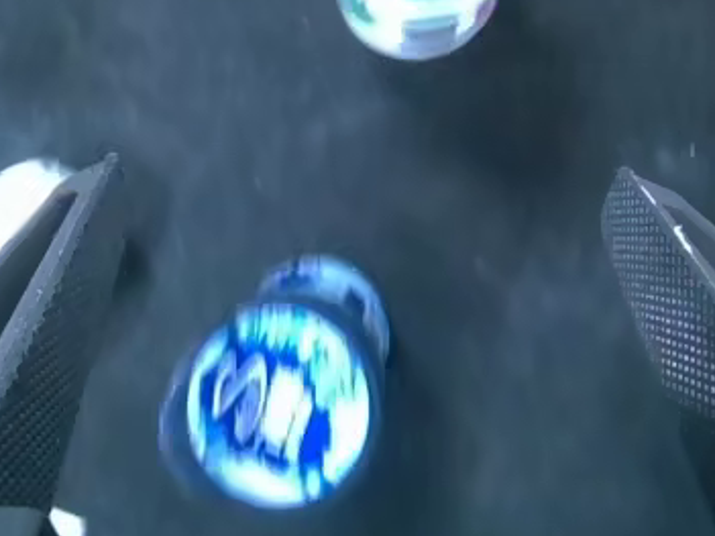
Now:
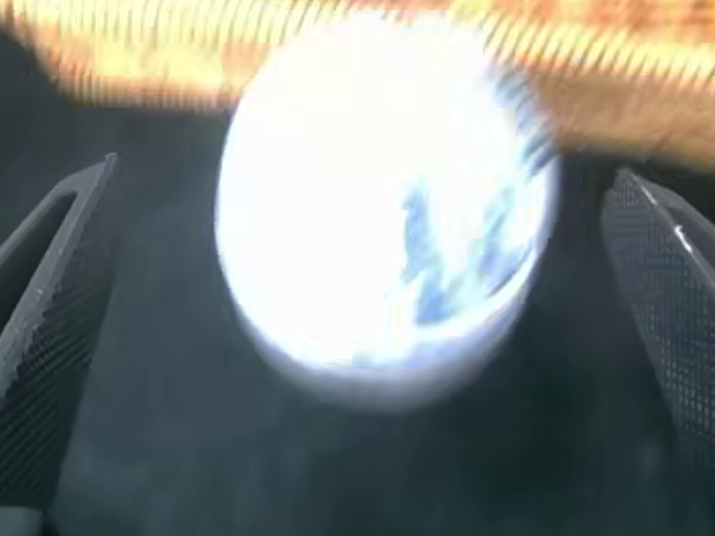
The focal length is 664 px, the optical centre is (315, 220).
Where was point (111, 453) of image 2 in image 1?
[155, 120]
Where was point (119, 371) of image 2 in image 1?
[170, 49]
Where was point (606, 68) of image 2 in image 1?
out of view
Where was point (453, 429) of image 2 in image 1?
[460, 135]
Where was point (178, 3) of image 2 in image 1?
out of view
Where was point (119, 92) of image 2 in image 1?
out of view
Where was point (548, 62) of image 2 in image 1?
out of view
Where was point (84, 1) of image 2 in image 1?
out of view
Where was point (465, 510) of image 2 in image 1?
[458, 206]
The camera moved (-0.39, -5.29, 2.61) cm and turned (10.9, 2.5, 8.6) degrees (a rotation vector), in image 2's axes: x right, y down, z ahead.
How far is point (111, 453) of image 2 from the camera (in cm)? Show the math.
In image 1: (155, 120)
Lens distortion: small
With the camera's turn undone = (155, 120) rotated by (-10.9, -2.5, -8.6) degrees = (121, 274)
Disparity in y = 274 - 453 = -179 px
Pixels from centre = 274 - 220 = 54 px
Depth = (focal length · move down - pixels from centre · move ahead) / disparity = (664 · (-5.29) - 54 · 2.61) / (-179) = (-3512.56 - 140.94) / (-179) = -3653.5 / (-179) = 20.4 cm
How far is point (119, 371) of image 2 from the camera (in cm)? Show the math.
In image 1: (170, 49)
Lens distortion: small
With the camera's turn undone = (170, 49) rotated by (-10.9, -2.5, -8.6) degrees = (129, 202)
Disparity in y = 202 - 371 = -169 px
Pixels from centre = 202 - 220 = -18 px
Depth = (focal length · move down - pixels from centre · move ahead) / disparity = (664 · (-5.29) - (-18) · 2.61) / (-169) = (-3512.56 - (-46.98)) / (-169) = -3465.58 / (-169) = 20.5 cm
